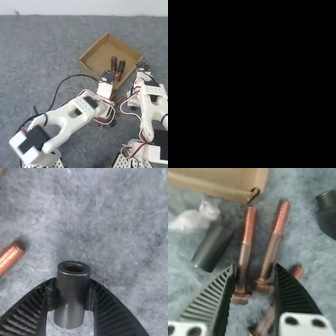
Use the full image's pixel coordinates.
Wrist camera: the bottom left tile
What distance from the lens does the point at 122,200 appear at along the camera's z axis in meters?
0.112

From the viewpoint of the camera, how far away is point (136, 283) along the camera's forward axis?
0.415 feet

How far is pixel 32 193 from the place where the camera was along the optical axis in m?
0.111

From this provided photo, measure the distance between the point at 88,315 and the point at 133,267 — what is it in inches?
1.67

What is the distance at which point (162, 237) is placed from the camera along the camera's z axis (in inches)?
4.62

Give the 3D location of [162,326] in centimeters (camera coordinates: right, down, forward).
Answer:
(5.2, 5.0, 13.7)

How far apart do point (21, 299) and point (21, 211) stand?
4.8 centimetres

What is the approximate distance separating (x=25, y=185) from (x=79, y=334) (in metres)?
0.100

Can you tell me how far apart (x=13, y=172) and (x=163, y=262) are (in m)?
0.097

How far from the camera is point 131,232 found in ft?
0.384

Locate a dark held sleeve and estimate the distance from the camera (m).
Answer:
(70,309), 0.111 m

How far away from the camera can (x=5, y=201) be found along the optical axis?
0.369ft

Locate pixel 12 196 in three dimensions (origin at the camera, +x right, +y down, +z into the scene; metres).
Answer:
(-0.039, -0.030, 0.112)

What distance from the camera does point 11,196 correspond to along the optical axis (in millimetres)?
112

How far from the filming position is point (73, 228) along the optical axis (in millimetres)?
117

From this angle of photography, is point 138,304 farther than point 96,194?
Yes

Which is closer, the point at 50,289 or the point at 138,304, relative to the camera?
the point at 50,289
